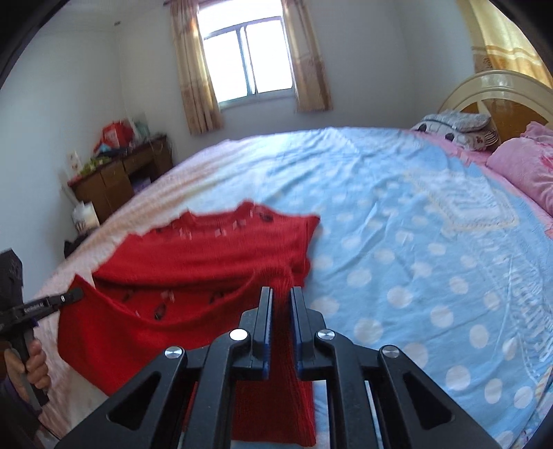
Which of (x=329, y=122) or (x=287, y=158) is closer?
(x=287, y=158)

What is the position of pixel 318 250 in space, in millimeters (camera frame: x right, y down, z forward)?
(57, 17, 305)

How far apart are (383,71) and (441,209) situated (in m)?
2.134

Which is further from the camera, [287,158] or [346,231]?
[287,158]

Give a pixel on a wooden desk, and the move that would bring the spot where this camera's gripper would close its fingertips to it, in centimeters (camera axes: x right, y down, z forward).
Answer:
[118, 180], offset (-140.0, -54.6, 128.9)

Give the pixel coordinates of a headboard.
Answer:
(494, 93)

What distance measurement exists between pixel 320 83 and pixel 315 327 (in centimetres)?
218.2

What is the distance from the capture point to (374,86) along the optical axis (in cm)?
158.9

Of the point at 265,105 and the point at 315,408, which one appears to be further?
the point at 265,105

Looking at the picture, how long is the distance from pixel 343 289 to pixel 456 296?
0.485ft

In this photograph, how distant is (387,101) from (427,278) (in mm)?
2247

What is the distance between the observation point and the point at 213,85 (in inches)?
68.74

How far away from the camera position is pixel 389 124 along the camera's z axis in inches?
70.22

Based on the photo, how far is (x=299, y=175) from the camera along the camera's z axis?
0.551m

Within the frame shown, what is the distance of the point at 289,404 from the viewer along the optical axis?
0.380ft

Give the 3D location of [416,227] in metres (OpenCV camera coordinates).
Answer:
(0.227, -0.018, 0.299)

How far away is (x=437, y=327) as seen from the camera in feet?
0.533

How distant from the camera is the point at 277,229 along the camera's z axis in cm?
32.6

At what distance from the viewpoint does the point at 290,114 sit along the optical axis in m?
1.915
